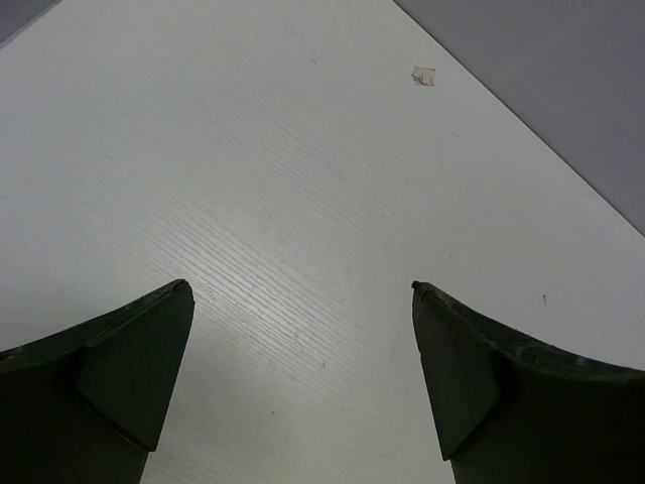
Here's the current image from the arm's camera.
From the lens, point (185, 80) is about 0.317m away.
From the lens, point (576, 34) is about 0.353m away.
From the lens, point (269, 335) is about 0.303m away.
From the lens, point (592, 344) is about 0.425m away.
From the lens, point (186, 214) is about 0.298m away.
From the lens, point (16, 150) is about 0.266m away.
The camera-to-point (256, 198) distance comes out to 0.320m.
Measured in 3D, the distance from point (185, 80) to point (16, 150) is 0.131m.
